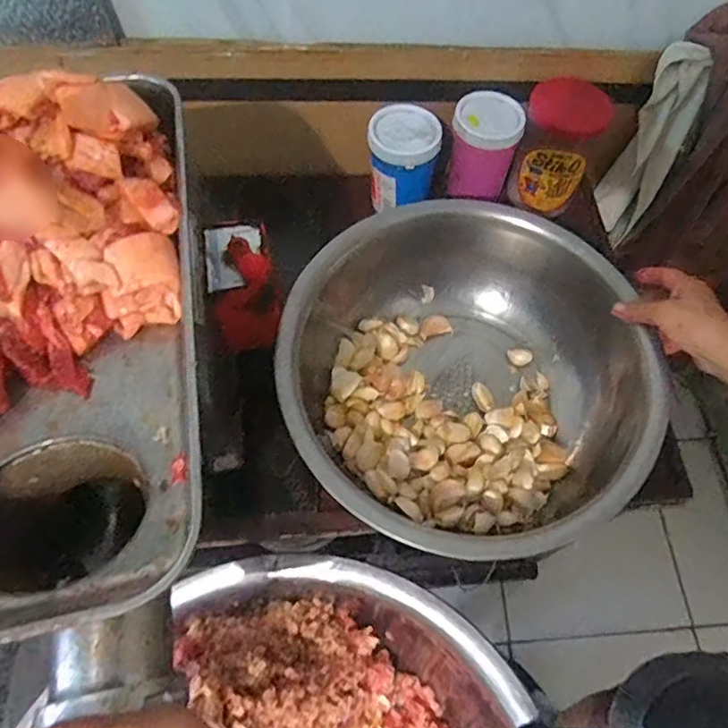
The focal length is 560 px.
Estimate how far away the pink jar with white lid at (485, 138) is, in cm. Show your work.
Edges: (485, 90), (485, 200)
Actual span ≈ 14.7 cm
Apparent span = 200 − 90 = 110 px
Distance = focal length × actual span / apparent span = 560 × 14.7 / 110 = 74.8 cm
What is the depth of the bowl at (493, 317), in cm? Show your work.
Edges: (274, 380), (671, 383)
Actual span ≈ 43.1 cm
Apparent span = √((671 − 274)² + (383 − 380)²) = 397 px
Distance = focal length × actual span / apparent span = 560 × 43.1 / 397 = 60.8 cm
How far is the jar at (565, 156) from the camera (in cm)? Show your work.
Edges: (580, 79), (535, 213)
Actual span ≈ 19.0 cm
Apparent span = √((580 − 535)² + (213 − 79)²) = 141 px
Distance = focal length × actual span / apparent span = 560 × 19.0 / 141 = 75.5 cm
